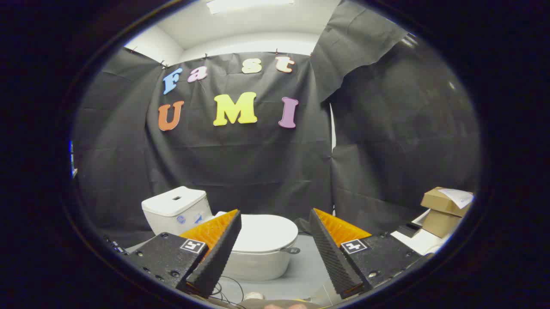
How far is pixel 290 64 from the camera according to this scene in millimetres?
1060

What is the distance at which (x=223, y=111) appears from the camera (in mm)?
1062

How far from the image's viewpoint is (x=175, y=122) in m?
1.01

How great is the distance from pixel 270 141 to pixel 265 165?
0.768 feet

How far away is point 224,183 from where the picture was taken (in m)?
1.12

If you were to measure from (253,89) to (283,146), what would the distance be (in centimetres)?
64.7

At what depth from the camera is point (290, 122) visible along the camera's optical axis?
3.647 feet

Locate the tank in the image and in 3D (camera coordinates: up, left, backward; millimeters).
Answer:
(176,210), at (-245, 408, -393)

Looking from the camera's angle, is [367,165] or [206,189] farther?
[206,189]

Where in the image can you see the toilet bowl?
(258,262)

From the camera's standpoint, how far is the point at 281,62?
1.04m

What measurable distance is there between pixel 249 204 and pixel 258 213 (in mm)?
132

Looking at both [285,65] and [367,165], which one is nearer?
[367,165]

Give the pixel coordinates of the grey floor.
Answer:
(301, 275)

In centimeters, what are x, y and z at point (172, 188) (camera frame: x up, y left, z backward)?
(-36.9, 108.2, -105.1)

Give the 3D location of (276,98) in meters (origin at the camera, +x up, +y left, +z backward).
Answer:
(0.578, 0.018, -1.107)

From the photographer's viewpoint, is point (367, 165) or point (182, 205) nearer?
point (182, 205)

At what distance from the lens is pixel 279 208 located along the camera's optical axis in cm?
117.9

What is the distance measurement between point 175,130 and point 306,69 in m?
1.43

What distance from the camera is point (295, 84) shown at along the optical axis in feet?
3.55
